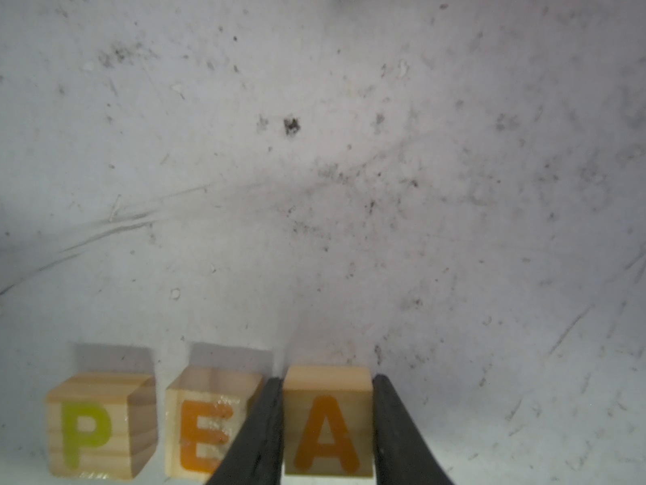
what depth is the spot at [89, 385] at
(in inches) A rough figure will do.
4 inches

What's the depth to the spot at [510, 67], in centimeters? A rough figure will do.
9 centimeters

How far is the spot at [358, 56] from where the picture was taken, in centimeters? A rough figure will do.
9 centimeters

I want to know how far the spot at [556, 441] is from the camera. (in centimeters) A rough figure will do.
10 centimeters

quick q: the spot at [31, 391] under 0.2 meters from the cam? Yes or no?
yes

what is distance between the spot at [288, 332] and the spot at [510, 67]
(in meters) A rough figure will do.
0.12 meters

